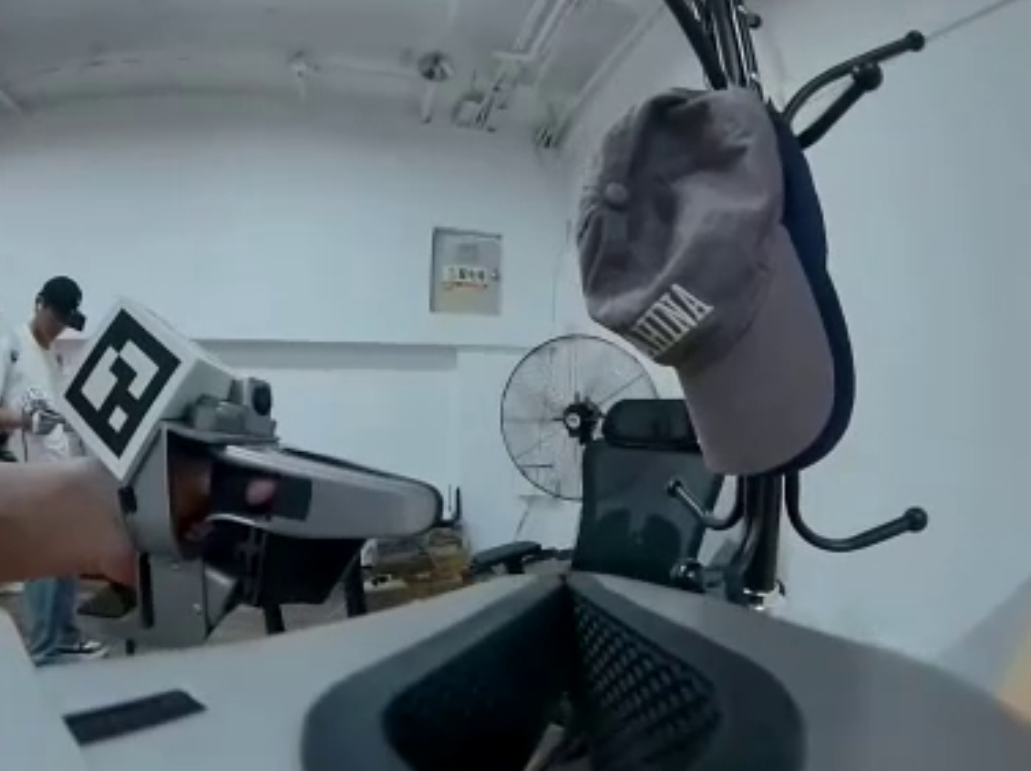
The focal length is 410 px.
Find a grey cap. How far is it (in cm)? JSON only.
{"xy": [690, 266], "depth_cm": 22.6}
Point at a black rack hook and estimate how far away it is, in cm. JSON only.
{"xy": [914, 518], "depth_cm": 27.4}
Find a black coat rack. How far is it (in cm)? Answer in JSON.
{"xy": [715, 15], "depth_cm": 32.8}
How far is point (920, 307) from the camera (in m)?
0.902
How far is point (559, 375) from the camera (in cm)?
207.0
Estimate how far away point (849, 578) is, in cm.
104.6
